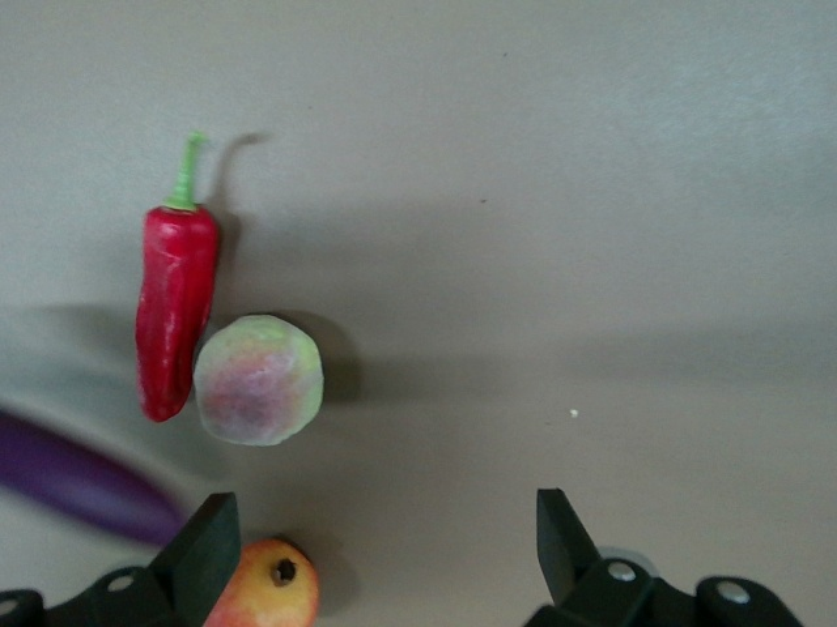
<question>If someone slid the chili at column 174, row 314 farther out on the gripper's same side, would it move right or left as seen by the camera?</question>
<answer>left</answer>
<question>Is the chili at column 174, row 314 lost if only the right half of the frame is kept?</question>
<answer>yes</answer>
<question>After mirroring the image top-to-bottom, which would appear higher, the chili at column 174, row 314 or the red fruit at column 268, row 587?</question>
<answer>the red fruit</answer>
